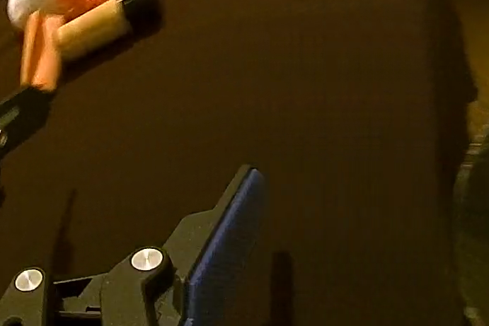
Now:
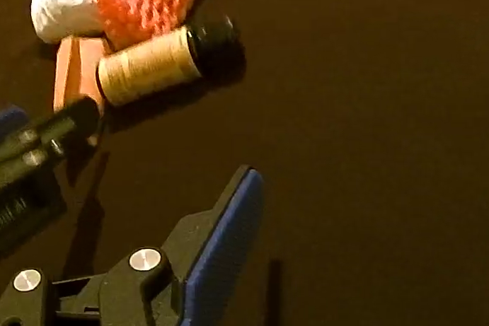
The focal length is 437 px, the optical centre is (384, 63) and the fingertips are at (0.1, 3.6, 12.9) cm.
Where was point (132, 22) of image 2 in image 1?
out of view
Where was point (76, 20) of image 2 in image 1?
[42, 9]
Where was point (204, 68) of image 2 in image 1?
[133, 23]
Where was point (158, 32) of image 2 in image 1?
[100, 2]
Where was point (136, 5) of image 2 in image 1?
out of view
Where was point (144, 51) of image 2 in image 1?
[89, 16]
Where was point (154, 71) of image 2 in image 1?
[97, 29]
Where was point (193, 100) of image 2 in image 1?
[126, 49]
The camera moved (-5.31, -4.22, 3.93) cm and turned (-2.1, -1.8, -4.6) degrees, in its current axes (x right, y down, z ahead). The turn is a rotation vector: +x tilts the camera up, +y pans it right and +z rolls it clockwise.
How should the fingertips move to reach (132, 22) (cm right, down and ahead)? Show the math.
In image 1: out of view, so can't triangulate
Depth by eye ≈ 17.7 cm
Right of the camera ≈ -11.7 cm
Down from the camera ≈ -1.9 cm
Offset = (right, down, depth) − fingertips = (-11.7, -1.9, 17.7) − (0.1, 3.6, 12.9) = (-11.8, -5.5, 4.8) cm
Between the fingers? no
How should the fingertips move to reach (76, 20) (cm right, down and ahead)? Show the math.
In image 1: (42, 9)
Lens distortion: too large to triangulate
Depth by eye ≈ 20.5 cm
Right of the camera ≈ -17.8 cm
Down from the camera ≈ -2.5 cm
Offset = (right, down, depth) − fingertips = (-17.8, -2.5, 20.5) − (0.1, 3.6, 12.9) = (-17.9, -6.1, 7.6) cm
Between the fingers? no
